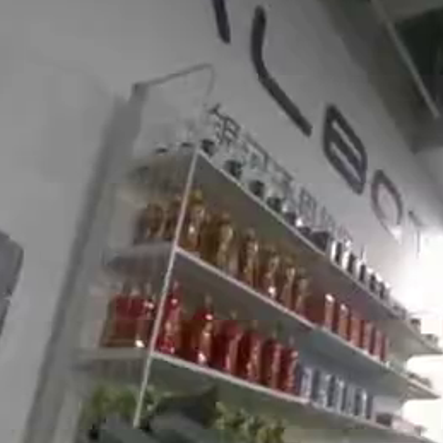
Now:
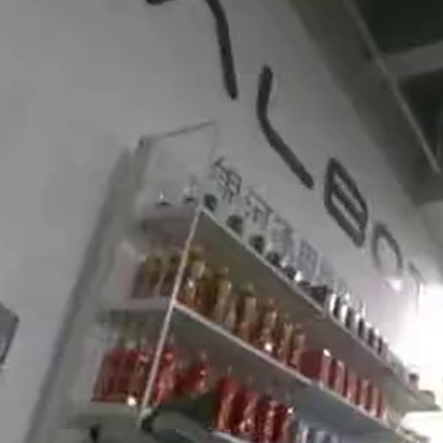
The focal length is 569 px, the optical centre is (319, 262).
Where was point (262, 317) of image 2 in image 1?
[264, 262]
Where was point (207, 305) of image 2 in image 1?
[209, 250]
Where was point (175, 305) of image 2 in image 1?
[177, 250]
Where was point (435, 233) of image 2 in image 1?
[434, 179]
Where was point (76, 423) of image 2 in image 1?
[85, 367]
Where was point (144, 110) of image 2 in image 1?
[136, 54]
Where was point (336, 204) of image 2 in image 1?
[334, 150]
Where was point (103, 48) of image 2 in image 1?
out of view
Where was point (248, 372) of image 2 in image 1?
[253, 315]
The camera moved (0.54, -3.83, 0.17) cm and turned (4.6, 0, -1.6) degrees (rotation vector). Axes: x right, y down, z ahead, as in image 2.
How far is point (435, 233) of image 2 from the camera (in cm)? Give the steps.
Same point in image 1: (434, 179)
Lens distortion: small
Corrected for the turn = (434, 179) rotated by (-4.6, 0, 1.6) degrees = (435, 228)
Parallax in y = 228 - 233 = -5 px, too small to triangulate
Depth by eye ~ 525.7 cm
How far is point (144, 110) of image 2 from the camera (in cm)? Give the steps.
Same point in image 1: (136, 54)
Lens distortion: small
Corrected for the turn = (136, 54) rotated by (-4.6, 0, 1.6) degrees = (146, 100)
Parallax in y = 100 - 110 = -10 px
Pixels from centre = 100 - 262 = -162 px
Depth = (focal length * move down - pixels from centre * move ahead) / parallax = (569 * (-3.83) - (-162) * 0.17) / (-10) = (-2179.27 - (-27.54)) / (-10) = -2151.73 / (-10) = 215.2 cm
